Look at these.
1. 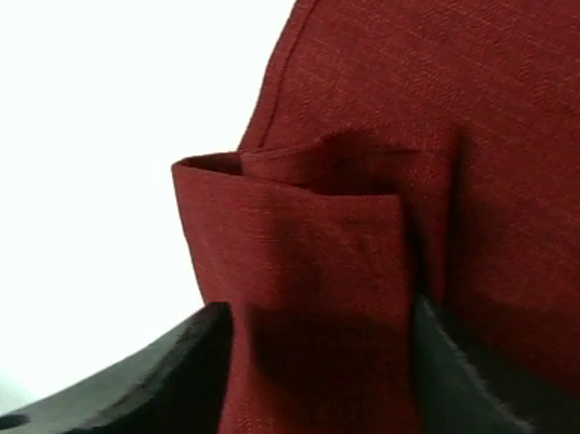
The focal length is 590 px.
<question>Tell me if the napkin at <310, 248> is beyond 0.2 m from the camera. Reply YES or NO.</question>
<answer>NO</answer>
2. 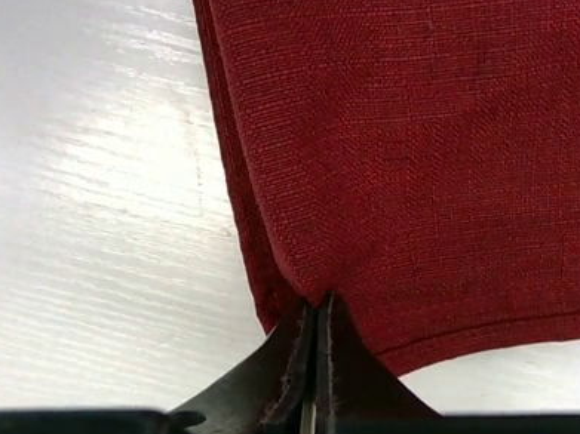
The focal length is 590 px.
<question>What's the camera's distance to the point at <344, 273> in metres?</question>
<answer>0.165 m</answer>
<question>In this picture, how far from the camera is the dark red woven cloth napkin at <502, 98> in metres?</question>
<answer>0.151 m</answer>
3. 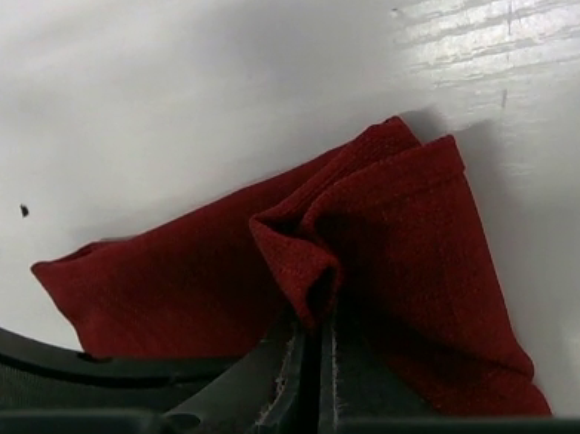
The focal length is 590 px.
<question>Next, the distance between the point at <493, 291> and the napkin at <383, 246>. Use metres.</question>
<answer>0.029 m</answer>
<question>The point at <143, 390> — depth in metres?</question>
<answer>0.148 m</answer>
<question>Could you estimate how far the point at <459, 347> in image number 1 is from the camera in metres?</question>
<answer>0.103 m</answer>
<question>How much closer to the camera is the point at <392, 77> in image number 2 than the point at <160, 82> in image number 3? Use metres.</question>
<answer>0.040 m</answer>
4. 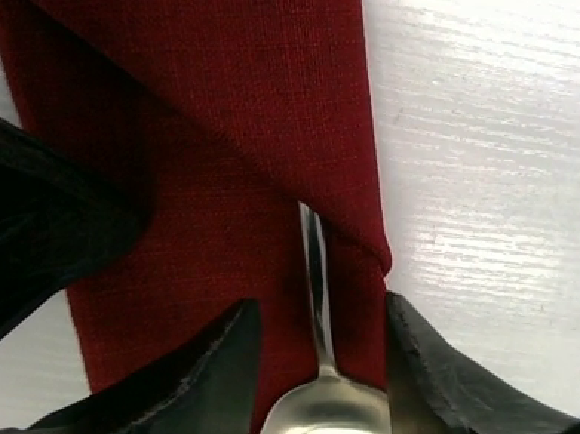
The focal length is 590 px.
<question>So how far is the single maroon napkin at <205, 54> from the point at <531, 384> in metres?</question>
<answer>0.141 m</answer>
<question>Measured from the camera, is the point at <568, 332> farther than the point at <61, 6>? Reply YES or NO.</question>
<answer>YES</answer>
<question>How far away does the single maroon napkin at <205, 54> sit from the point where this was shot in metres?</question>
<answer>0.136 m</answer>
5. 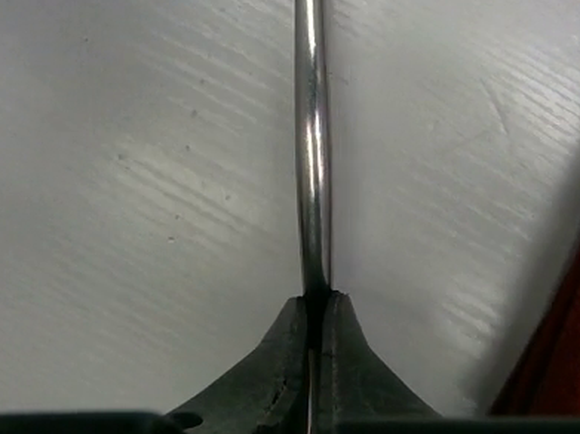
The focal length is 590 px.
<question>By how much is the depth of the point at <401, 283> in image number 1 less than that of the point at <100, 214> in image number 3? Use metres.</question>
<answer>0.090 m</answer>
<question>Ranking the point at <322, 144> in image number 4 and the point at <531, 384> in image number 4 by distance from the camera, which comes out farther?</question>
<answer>the point at <531, 384> in image number 4</answer>
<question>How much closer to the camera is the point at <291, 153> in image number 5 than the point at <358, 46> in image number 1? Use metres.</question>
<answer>0.026 m</answer>
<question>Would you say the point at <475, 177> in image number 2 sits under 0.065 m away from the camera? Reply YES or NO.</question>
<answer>NO</answer>
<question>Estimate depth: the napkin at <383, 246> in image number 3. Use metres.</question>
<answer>0.141 m</answer>
